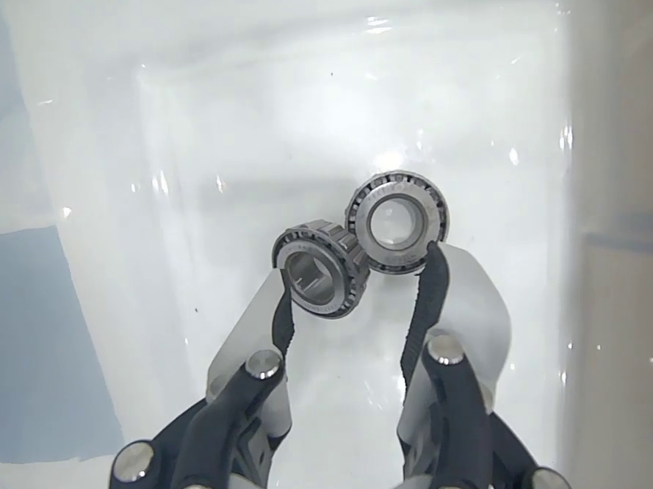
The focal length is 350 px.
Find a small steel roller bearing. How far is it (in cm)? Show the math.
Pixel: (324, 261)
Edge pixels: (300, 224), (349, 312)
Size in pixels = √((349 − 300)² + (312 − 224)²) = 101 px
True size ≈ 3.6 cm
Distance = focal length × true size ÷ size in pixels = 350 × 3.6 ÷ 101 = 12.5 cm
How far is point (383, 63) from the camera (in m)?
0.132
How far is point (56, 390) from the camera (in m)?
0.175
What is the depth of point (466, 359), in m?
0.083
